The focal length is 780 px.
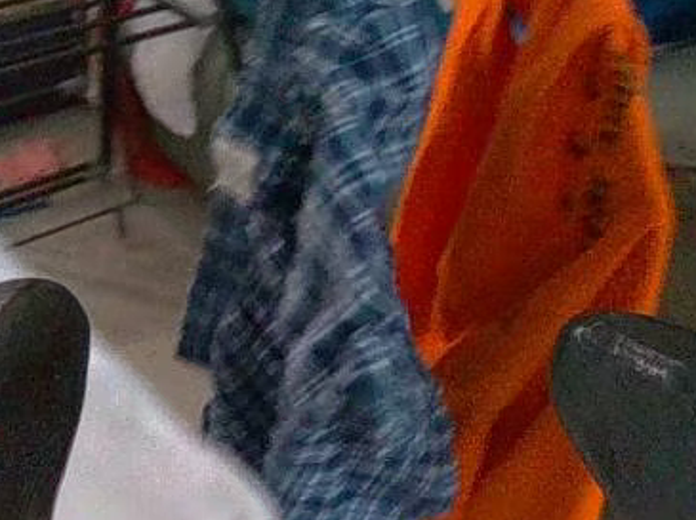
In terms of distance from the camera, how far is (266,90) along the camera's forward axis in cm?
40.3

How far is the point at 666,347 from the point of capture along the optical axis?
0.085 metres

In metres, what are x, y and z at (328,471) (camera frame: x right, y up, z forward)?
(-0.010, -0.109, 0.396)

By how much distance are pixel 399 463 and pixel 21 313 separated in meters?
0.331

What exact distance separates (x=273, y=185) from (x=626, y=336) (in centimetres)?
32.9

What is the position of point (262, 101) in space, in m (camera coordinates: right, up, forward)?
(-0.045, 0.081, 0.405)

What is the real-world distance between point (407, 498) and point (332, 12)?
249 mm

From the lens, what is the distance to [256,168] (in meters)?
0.412

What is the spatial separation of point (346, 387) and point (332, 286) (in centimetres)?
4.8

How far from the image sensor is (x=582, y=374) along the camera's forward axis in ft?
0.318

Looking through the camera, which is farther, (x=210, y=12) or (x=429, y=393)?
(x=210, y=12)

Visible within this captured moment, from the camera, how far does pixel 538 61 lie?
1.590 feet

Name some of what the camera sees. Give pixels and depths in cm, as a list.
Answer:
- blue plaid shirt (327, 317): 36.4 cm
- orange shirt (538, 280): 52.4 cm

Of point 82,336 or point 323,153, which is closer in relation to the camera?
point 82,336

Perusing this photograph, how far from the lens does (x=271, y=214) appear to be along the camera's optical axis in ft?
1.364

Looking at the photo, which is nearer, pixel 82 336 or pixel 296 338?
pixel 82 336

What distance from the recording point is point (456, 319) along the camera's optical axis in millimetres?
574

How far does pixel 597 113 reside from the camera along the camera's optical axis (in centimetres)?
46.7
